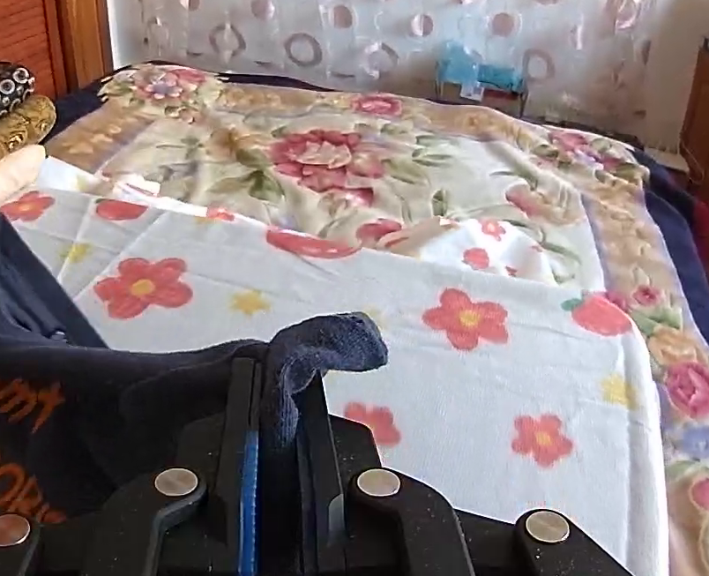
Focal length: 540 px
**Tell me the distance from the camera to the spot at pixel <304, 285>. Tell me briefly.**
Looks like 325 millimetres.

**Please report the distance between the lens and the spot at pixel <131, 45>. Tell me briefly.**
Roughly 2047 millimetres.

**How far from the camera would you say the spot at pixel <297, 190> is? Tell me briefly.**
About 960 millimetres from the camera.

**Depth comparison between the spot at pixel <155, 292> and the spot at pixel <174, 516>: which is farther? Tell me briefly.**
That would be the spot at pixel <155, 292>.

**Could you estimate how far the spot at pixel <657, 295> is from the camera? Tell me briefly.**
It's roughly 785 millimetres from the lens.

**What's the distance between the spot at pixel <657, 295> and the spot at pixel <174, 516>? Tell me briefly.**
Best guess: 885 millimetres.

**How far does the spot at pixel <321, 113> lie from the point of view of this shot? Tell me briefly.**
Close to 1260 millimetres.

